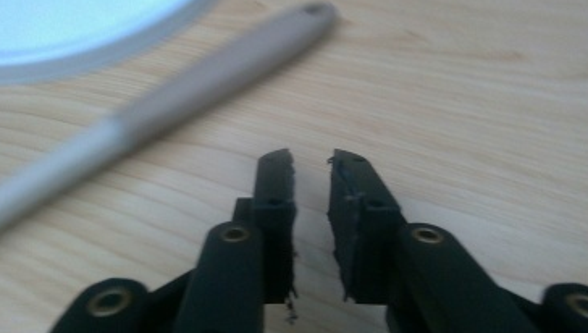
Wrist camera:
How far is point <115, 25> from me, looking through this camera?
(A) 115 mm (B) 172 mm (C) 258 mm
B
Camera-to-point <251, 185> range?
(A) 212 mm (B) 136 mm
B
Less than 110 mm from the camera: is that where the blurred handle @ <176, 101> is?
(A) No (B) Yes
A
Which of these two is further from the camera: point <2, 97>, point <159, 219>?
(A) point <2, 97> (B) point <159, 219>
A
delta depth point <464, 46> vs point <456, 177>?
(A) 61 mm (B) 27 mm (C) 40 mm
C
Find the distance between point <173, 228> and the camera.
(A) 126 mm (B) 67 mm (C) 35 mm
A
